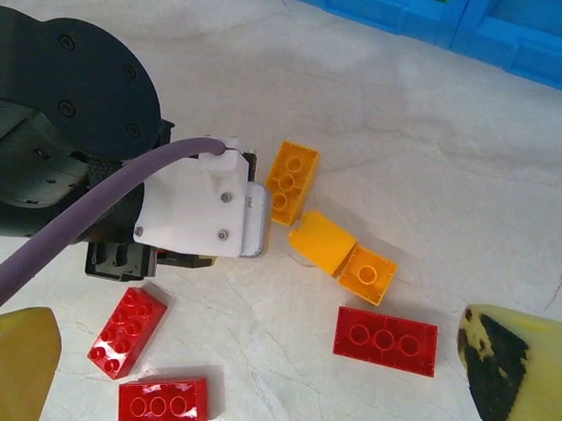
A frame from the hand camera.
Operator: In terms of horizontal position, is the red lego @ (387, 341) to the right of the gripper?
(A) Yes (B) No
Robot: (A) Yes
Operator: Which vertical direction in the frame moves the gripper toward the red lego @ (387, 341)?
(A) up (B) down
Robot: (B) down
